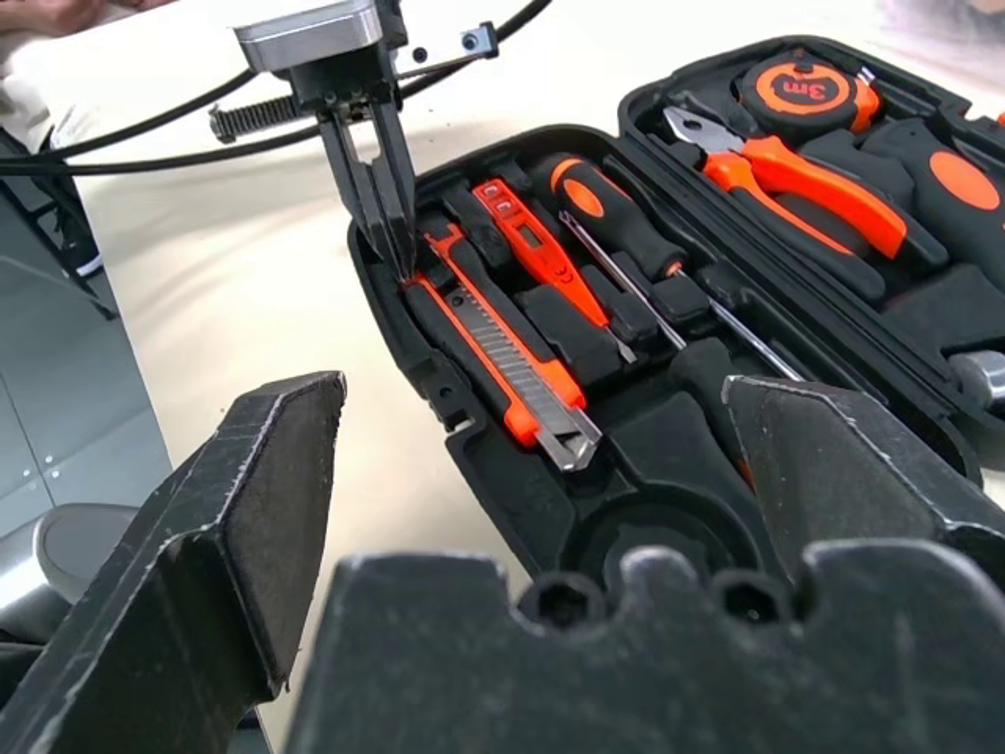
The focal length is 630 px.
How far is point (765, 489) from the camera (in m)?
0.089
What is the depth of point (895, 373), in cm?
20.8
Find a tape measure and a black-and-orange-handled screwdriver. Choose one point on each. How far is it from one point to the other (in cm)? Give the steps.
Tape measure: at (796, 95), depth ≈ 30.6 cm
Black-and-orange-handled screwdriver: at (958, 200), depth ≈ 25.0 cm
Offset in the image plane ≈ 7.7 cm
Depth offset = 30.6 - 25.0 = 5.6 cm
Straight-line distance = sqrt(offset in the image plane^2 + depth offset^2) = sqrt(7.7^2 + 5.6^2) = 9.5 cm
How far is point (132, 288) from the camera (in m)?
0.310
